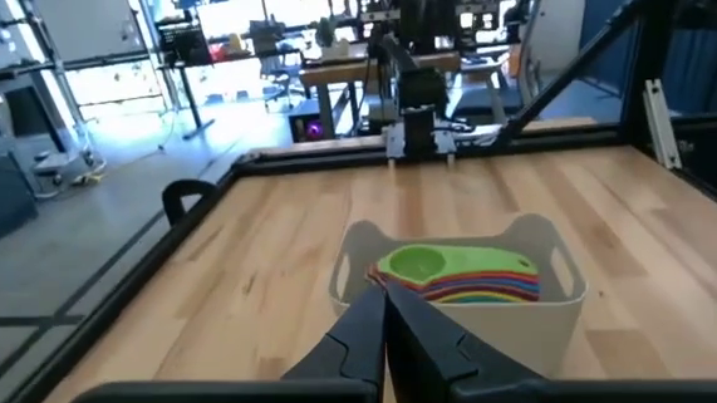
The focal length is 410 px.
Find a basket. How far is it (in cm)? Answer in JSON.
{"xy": [529, 328], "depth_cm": 29.4}
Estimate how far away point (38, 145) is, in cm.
390.7
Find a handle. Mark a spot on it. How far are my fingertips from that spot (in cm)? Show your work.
Where the fingertips would meet: at (381, 300), depth ≈ 11.0 cm
Handle: at (187, 187), depth ≈ 71.5 cm
Ahead = object depth − fingertip depth = 71.5 − 11.0 = 60.5 cm
Right of the fingertips ≈ -28.5 cm
Down from the fingertips ≈ -9.3 cm
Total distance = √(ahead² + right² + down²) = √(60.5² + (-28.5)² + (-9.3)²) = 67.5 cm
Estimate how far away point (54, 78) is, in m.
4.127
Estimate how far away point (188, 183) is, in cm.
71.4
